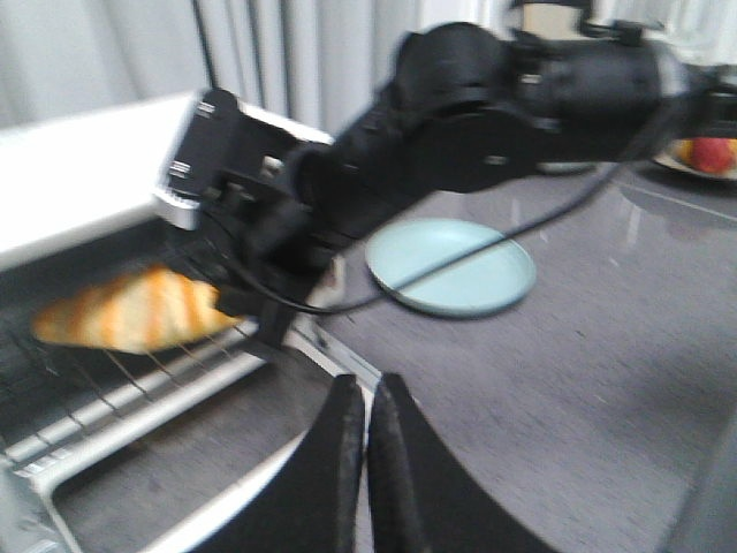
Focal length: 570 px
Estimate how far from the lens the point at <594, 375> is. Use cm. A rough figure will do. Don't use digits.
fifty-five centimetres
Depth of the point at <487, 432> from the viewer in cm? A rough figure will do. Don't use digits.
forty-nine centimetres
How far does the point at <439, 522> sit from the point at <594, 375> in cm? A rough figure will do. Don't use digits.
fifty-four centimetres
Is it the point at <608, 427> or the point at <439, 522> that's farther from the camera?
the point at <608, 427>
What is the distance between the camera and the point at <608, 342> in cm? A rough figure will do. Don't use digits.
fifty-nine centimetres
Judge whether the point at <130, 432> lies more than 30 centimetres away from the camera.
yep
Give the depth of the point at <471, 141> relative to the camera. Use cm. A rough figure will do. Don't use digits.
twenty-four centimetres
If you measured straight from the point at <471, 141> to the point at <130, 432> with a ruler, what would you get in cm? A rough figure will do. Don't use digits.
thirty-four centimetres
